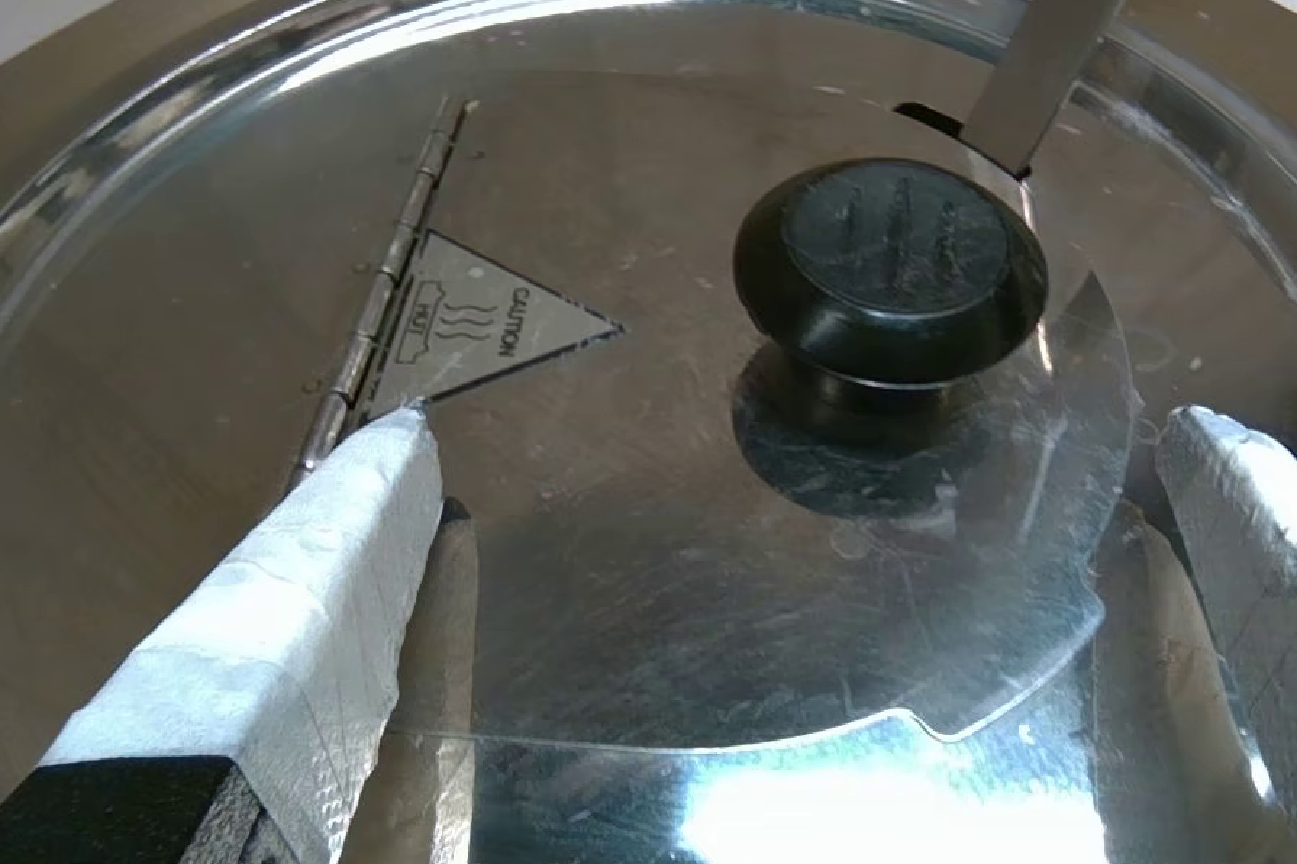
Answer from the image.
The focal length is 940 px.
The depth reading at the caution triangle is 15 centimetres.
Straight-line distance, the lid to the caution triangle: 6 centimetres.
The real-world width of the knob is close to 4 centimetres.
